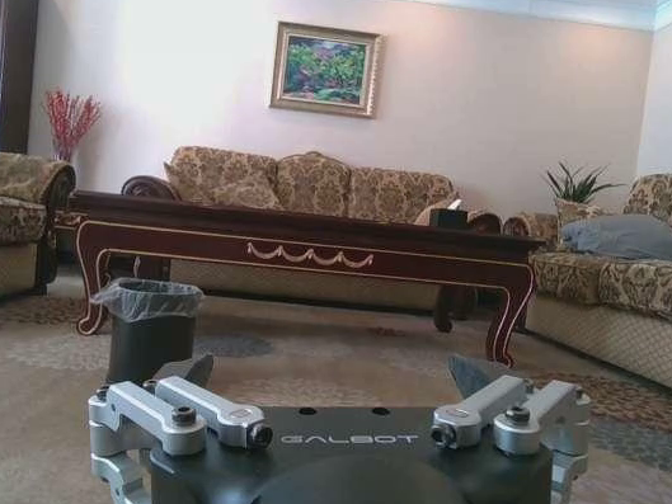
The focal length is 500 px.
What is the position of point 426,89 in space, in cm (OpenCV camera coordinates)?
(69.4, -126.1, 388.6)

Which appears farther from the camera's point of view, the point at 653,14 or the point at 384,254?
the point at 653,14

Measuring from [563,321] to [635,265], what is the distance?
21.73 inches

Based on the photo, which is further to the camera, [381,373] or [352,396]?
[381,373]

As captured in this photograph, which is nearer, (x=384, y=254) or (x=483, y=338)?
(x=384, y=254)

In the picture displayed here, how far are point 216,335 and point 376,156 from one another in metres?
2.350

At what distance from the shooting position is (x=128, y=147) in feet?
12.085

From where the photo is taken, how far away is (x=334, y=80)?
3801 mm

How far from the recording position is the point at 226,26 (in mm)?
3697

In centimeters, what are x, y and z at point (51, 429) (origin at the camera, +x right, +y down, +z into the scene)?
(-57.6, 36.1, 96.9)

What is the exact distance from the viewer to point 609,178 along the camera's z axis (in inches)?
160.21

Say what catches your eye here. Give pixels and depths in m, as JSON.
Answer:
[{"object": "black tissue box", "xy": [454, 213], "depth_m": 1.979}]

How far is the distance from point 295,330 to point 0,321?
1.144 meters

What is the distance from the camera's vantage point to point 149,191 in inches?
107.78

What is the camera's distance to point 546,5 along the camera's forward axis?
12.954 feet

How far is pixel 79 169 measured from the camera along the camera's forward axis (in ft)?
11.905

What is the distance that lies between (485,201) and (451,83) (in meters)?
0.958

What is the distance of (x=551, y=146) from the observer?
13.155 ft
